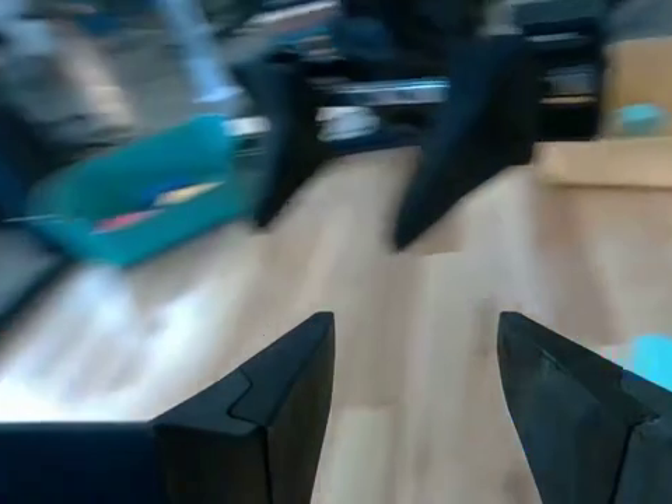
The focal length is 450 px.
1. Quick one: depth of the point at (x=179, y=241)?
Approximately 20.3in.
2. What is the distance between the camera and the point at (x=580, y=416)?
About 2.7in from the camera.
3. The point at (x=587, y=177) or the point at (x=511, y=157): which one is farther away from the camera?
Farther: the point at (x=587, y=177)
4. How far does the point at (x=594, y=112) lie from the point of view of this shot?
The camera is 6.5in from the point at (x=594, y=112).
5. If I'm looking through this camera, how far away is the point at (x=228, y=216)?
The point at (x=228, y=216) sits about 20.7in away.
6. distance camera the point at (x=328, y=193)
20.3in.
7. Calculate the distance from the point at (x=228, y=216) to the point at (x=179, y=241).
About 2.3in apart.
8. Please determine how far apart the point at (x=511, y=157) and the point at (x=587, y=177) are.
Roughly 9.5in.
